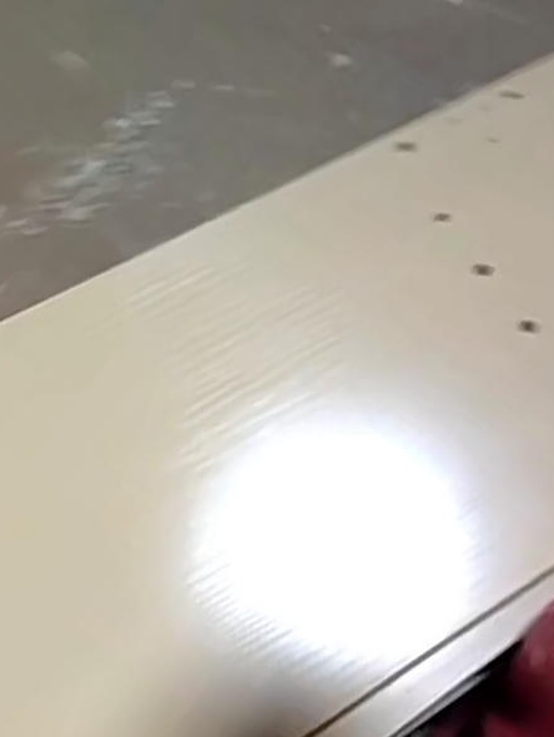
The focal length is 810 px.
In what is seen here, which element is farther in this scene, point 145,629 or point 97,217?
point 97,217

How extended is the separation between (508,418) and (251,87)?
0.349 m

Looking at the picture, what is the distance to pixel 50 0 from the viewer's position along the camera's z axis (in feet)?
2.166

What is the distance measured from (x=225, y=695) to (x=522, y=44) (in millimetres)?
538

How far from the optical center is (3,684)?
327mm

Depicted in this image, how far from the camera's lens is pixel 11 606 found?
13.13 inches

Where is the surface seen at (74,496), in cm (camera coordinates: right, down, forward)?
(-8.4, 5.2, 34.2)

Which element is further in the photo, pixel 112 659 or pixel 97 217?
pixel 97 217

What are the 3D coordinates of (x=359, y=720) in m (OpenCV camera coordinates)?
(0.030, 0.125, 0.305)

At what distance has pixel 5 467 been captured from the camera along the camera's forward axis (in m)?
0.336

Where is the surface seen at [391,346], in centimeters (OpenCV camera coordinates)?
(5.0, -1.1, 35.9)

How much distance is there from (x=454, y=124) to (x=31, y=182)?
312 mm

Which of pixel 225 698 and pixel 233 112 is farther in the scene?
pixel 233 112

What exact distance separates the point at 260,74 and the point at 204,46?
58 mm

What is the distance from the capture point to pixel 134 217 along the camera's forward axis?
1.774 feet

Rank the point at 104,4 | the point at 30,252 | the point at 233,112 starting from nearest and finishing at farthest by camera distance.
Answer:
the point at 30,252
the point at 233,112
the point at 104,4

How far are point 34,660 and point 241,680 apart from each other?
0.082 metres

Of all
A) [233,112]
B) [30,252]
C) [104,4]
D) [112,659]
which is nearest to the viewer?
[112,659]

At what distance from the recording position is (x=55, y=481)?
1.116 feet

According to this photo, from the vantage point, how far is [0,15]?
665 millimetres

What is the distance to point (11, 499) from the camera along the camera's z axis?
0.337m

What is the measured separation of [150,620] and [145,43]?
0.467 meters

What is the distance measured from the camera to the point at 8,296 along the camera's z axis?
518 mm
